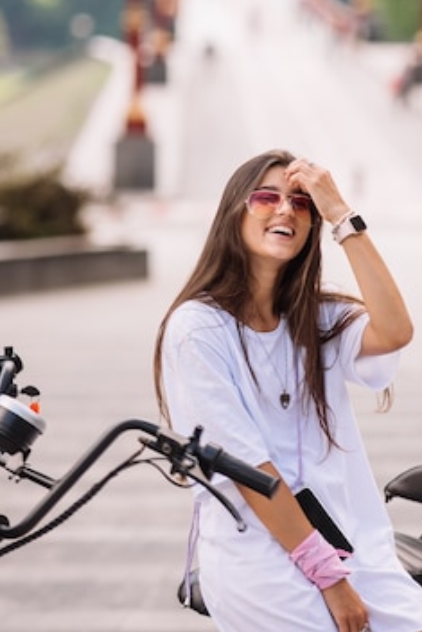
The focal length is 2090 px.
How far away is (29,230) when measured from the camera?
22.3m

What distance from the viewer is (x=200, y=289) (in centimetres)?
414

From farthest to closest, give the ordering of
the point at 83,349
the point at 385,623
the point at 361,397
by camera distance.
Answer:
the point at 83,349 → the point at 361,397 → the point at 385,623

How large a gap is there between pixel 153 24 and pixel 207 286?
2723 inches

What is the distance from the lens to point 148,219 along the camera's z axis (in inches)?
1293

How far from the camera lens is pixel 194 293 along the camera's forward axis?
13.6ft

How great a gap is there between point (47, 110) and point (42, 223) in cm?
5317

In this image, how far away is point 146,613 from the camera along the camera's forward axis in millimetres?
7409

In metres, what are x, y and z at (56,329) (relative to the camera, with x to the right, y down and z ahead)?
(-1.28, 0.11, 17.38)

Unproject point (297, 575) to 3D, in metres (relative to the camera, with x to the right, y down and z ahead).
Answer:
(0.16, 0.48, 3.86)

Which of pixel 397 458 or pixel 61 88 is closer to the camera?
pixel 397 458

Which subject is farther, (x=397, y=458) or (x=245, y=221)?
(x=397, y=458)

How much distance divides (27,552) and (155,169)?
31.6 m

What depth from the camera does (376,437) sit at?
11.3 meters

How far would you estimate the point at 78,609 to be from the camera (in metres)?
7.48

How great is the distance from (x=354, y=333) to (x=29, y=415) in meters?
0.90

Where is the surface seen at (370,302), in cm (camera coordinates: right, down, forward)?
(32, -3, 412)

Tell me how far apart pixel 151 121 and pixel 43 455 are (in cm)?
3962

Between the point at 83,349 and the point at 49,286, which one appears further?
the point at 49,286

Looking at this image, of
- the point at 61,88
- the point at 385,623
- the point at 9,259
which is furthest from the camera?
the point at 61,88

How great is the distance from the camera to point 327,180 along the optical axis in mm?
4076

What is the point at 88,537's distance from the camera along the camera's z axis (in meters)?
8.80

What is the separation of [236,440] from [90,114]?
51.0m
